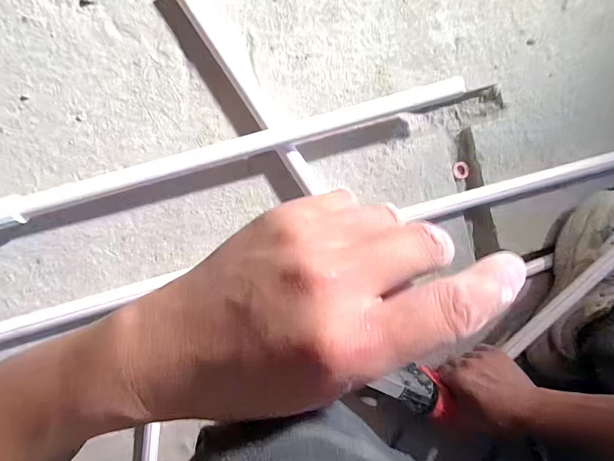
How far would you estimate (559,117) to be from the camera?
1.765ft

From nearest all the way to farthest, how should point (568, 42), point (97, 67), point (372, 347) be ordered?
1. point (372, 347)
2. point (97, 67)
3. point (568, 42)

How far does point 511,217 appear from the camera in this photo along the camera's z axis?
540mm

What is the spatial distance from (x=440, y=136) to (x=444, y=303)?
0.48 meters

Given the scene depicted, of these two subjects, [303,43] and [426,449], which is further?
[426,449]

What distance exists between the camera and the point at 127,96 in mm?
460

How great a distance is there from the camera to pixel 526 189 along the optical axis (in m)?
0.53

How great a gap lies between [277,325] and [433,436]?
22.03 inches

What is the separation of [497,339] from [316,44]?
0.52 metres

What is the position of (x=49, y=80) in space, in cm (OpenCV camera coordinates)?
(-33.3, -19.4, 44.6)

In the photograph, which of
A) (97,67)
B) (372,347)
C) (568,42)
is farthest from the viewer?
(568,42)

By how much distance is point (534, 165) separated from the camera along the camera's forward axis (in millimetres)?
533

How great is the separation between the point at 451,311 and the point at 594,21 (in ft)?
2.21

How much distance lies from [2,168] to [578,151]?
0.83 meters

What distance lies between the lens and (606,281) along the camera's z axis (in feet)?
1.52

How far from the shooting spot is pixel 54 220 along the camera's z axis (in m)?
0.46

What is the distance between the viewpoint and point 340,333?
0.11m

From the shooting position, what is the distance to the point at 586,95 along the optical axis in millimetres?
545

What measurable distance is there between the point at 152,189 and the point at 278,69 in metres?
0.24

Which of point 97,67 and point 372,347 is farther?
point 97,67

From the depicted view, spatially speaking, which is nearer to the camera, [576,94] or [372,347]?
[372,347]

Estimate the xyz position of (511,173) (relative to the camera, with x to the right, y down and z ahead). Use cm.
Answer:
(31.6, -8.8, 53.2)

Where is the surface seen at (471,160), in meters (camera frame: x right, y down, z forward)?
(0.256, -0.109, 0.537)
